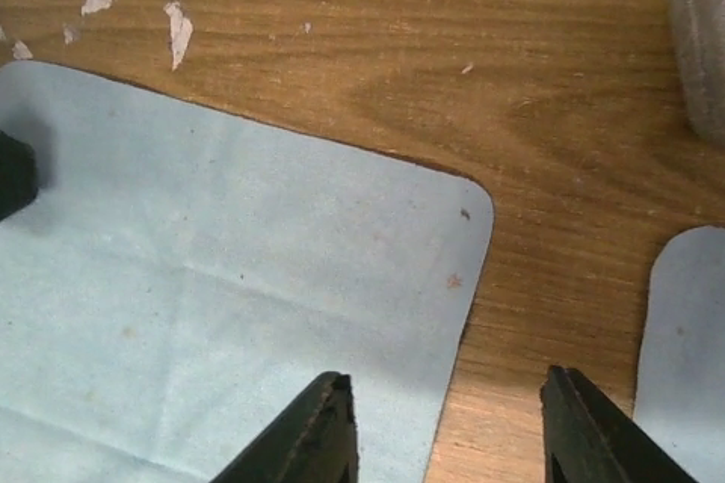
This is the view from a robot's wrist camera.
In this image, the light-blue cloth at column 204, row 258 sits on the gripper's left.
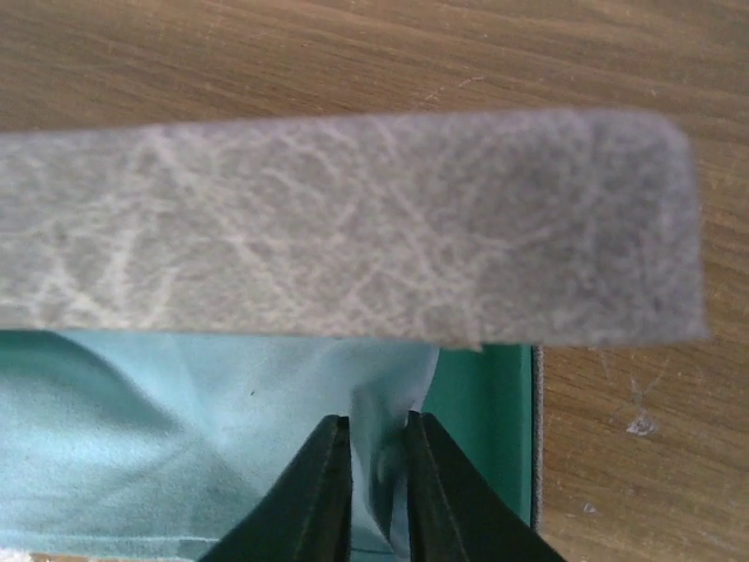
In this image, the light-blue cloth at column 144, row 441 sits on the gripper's left.
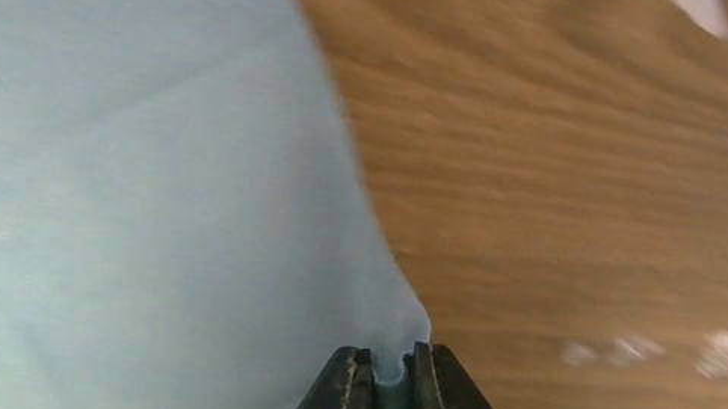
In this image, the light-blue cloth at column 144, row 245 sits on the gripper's left.
